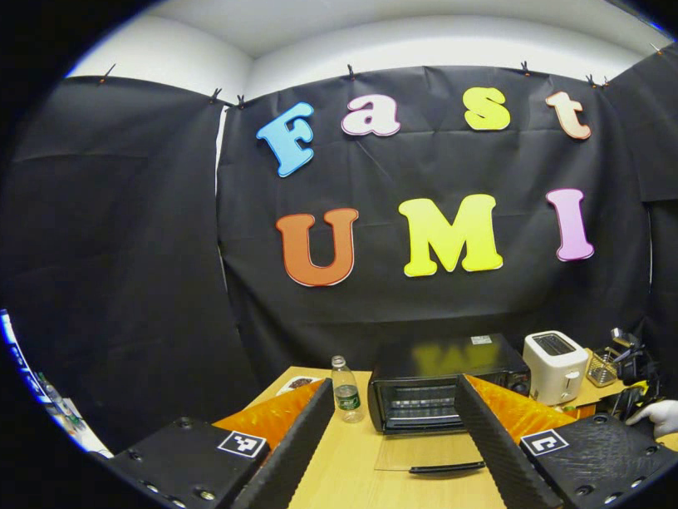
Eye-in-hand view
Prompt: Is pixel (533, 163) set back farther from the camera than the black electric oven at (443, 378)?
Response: yes

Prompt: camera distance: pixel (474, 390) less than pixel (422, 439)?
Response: yes

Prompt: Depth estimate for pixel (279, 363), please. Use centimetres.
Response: ~99.1 cm

